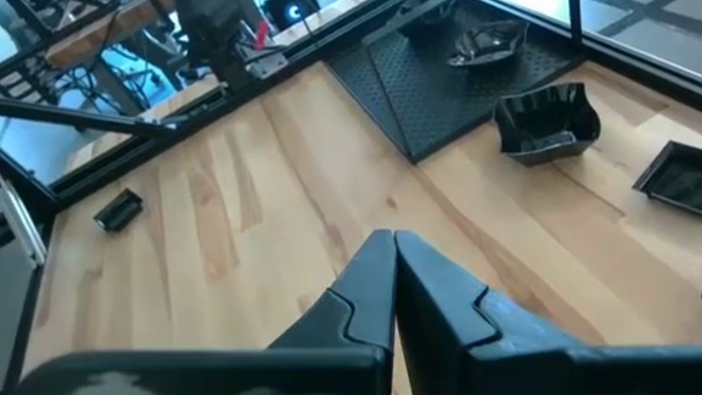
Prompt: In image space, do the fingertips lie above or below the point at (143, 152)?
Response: Below

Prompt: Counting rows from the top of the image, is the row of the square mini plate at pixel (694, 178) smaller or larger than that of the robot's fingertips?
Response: Smaller

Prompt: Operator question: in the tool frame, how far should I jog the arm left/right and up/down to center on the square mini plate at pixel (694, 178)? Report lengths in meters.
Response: Right: 0.257 meters, then down: 0.077 meters

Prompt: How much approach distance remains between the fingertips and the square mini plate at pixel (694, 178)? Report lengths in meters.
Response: 0.249 meters

